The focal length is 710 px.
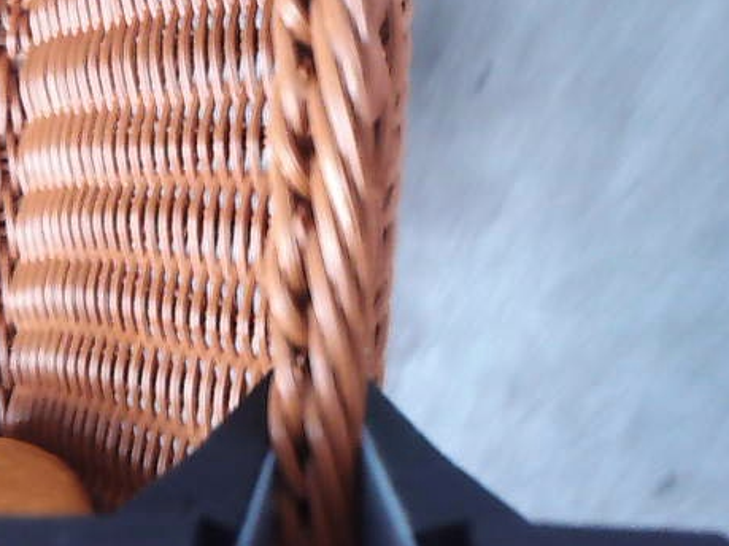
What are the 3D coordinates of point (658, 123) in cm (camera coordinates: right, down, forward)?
(10.3, -5.3, 25.7)

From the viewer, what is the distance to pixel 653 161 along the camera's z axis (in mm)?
256

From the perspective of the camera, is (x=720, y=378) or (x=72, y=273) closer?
(x=72, y=273)

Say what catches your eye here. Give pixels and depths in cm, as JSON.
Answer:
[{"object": "basket", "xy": [320, 183], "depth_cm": 9.5}]

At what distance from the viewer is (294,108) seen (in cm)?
9.5

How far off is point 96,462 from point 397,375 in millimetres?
137

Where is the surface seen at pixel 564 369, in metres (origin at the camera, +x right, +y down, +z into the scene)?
(0.072, 0.035, 0.267)

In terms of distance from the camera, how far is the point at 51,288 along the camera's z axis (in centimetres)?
21.0

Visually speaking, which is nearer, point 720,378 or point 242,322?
point 242,322

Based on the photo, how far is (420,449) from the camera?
98 mm

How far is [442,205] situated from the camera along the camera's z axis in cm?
29.5

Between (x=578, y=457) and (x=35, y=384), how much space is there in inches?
7.25

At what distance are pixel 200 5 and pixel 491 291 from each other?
156 mm

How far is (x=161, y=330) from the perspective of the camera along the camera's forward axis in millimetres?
181

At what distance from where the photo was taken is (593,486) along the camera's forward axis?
0.26 metres

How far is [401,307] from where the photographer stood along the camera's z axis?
0.30 meters

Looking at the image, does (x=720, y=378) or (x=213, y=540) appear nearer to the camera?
(x=213, y=540)

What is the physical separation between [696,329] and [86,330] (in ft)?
0.64
